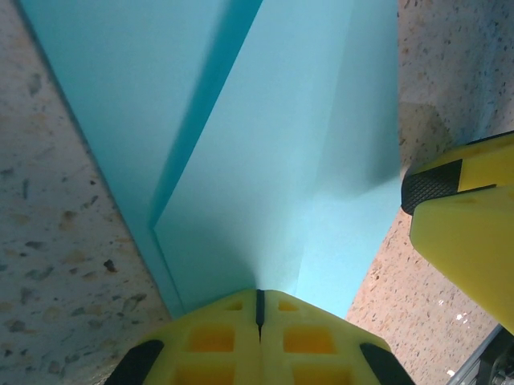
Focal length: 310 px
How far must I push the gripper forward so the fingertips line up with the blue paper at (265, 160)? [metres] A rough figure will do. 0.01 metres.
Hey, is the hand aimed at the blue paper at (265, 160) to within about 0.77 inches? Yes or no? No.
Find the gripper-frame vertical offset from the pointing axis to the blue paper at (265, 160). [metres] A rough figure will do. 0.04 metres up.
